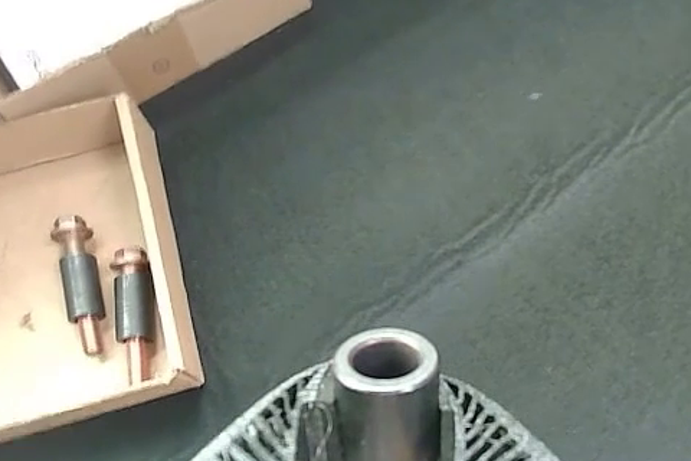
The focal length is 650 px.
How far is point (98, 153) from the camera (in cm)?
37.2
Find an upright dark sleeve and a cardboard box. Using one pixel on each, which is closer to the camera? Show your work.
Upright dark sleeve: pixel (389, 455), depth: about 11.9 cm
Cardboard box: pixel (0, 369), depth: about 33.4 cm
Depths: 11.9 < 33.4
Answer: upright dark sleeve
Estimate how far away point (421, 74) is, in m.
0.393
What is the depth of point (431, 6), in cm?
40.8
